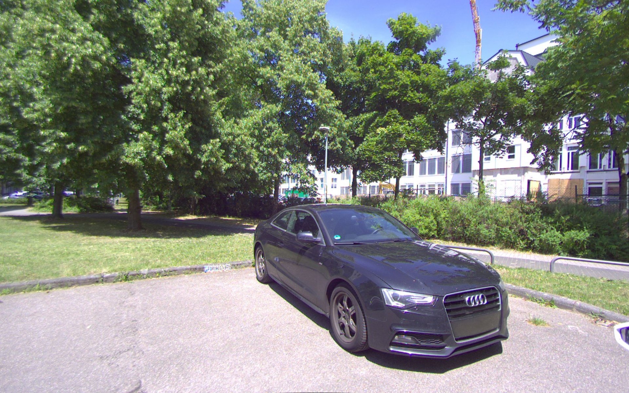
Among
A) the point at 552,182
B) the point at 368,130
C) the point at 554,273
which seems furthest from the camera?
the point at 552,182

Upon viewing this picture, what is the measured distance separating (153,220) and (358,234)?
46.1 ft

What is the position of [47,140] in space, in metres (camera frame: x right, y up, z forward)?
(-8.03, 1.67, 9.62)

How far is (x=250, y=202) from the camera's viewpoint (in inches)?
863

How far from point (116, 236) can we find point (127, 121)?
3.47 m

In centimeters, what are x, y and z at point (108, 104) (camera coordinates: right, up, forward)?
(-634, 277, 981)

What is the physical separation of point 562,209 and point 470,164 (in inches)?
1450

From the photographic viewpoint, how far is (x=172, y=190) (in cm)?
2917

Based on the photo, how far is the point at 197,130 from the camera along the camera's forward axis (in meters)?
11.3

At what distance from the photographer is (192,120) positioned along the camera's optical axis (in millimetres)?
12076

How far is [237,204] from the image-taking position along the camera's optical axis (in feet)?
75.3

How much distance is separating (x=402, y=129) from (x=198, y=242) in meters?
9.54

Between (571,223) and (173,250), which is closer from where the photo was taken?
(173,250)

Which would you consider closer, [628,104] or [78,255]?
[78,255]

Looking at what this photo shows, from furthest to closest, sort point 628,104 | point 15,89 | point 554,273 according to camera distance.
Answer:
point 15,89, point 628,104, point 554,273

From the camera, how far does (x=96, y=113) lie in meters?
9.62

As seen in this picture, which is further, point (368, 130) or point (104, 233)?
point (368, 130)

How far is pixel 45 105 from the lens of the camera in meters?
9.05

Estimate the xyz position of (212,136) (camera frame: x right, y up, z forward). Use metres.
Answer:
(-3.76, 2.17, 11.62)

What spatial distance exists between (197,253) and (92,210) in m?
19.6

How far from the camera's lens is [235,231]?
510 inches

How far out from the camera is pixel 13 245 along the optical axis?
317 inches

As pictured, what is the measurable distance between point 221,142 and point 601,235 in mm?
12300
